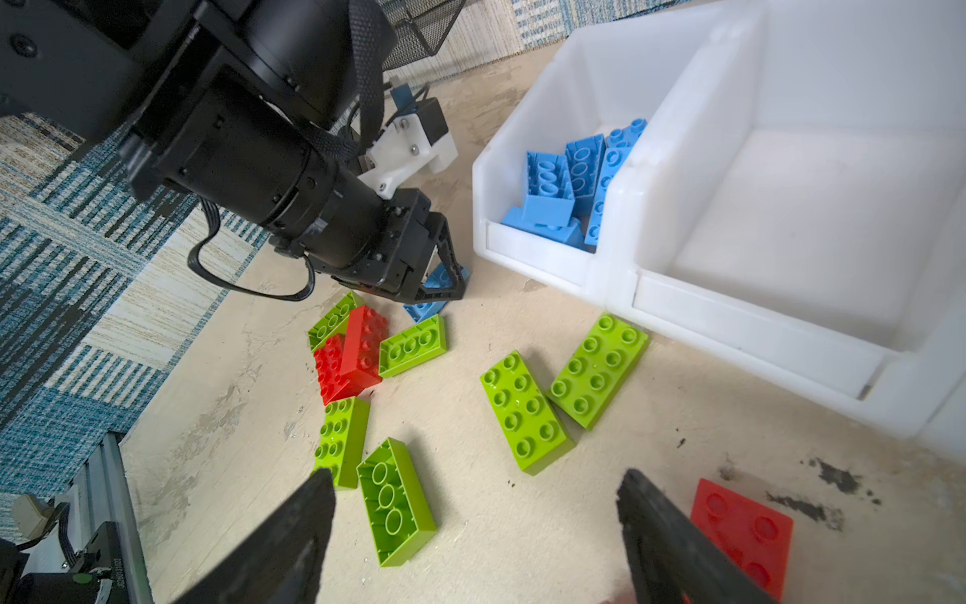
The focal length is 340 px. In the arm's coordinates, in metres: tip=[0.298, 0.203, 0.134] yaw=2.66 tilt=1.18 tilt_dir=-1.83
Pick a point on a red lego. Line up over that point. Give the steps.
Red lego: at (749, 531)
Going straight down, the gripper lands at: (584, 531)
Error right in the image: about 0.070 m
Error up in the image: about -0.005 m
Image right, in the arm's axes = (cos(yaw), sin(yaw)) = (cos(2.66), sin(2.66)) = (-0.886, 0.463)
Image up, in the arm's axes = (-sin(yaw), cos(yaw)) = (-0.463, -0.886)
Move = error right * image right + error up * image up = 0.070 * (-0.886, 0.463) + (-0.005) * (-0.463, -0.886) = (-0.060, 0.037) m
New position = tip + move = (0.298, 0.203) + (-0.060, 0.037) = (0.238, 0.240) m
Length of the move = sqrt((-0.060)^2 + 0.037^2) = 0.070 m
Lined up to begin with (within 0.02 m)? 0.070 >= 0.02, so no
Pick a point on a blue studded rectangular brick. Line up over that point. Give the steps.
Blue studded rectangular brick: at (548, 198)
Going straight down, the gripper lands at: (584, 531)
Error right in the image: about 0.028 m (as if seen from straight overhead; perspective puts the point's pixel left of the landing spot)
Error up in the image: about 0.164 m
Image right, in the arm's axes = (cos(yaw), sin(yaw)) = (cos(2.66), sin(2.66)) = (-0.886, 0.463)
Image up, in the arm's axes = (-sin(yaw), cos(yaw)) = (-0.463, -0.886)
Move = error right * image right + error up * image up = 0.028 * (-0.886, 0.463) + 0.164 * (-0.463, -0.886) = (-0.101, -0.132) m
New position = tip + move = (0.298, 0.203) + (-0.101, -0.132) = (0.197, 0.071) m
Length of the move = sqrt((-0.101)^2 + (-0.132)^2) = 0.166 m
Lined up to begin with (within 0.02 m)? 0.166 >= 0.02, so no
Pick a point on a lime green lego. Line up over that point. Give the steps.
Lime green lego: at (538, 439)
Going straight down, the gripper lands at: (584, 531)
Error right in the image: about -0.012 m
Error up in the image: about 0.041 m
Image right, in the arm's axes = (cos(yaw), sin(yaw)) = (cos(2.66), sin(2.66)) = (-0.886, 0.463)
Image up, in the arm's axes = (-sin(yaw), cos(yaw)) = (-0.463, -0.886)
Move = error right * image right + error up * image up = -0.012 * (-0.886, 0.463) + 0.041 * (-0.463, -0.886) = (-0.008, -0.042) m
New position = tip + move = (0.298, 0.203) + (-0.008, -0.042) = (0.290, 0.161) m
Length of the move = sqrt((-0.008)^2 + (-0.042)^2) = 0.043 m
Lined up to begin with (within 0.02 m)? 0.043 >= 0.02, so no
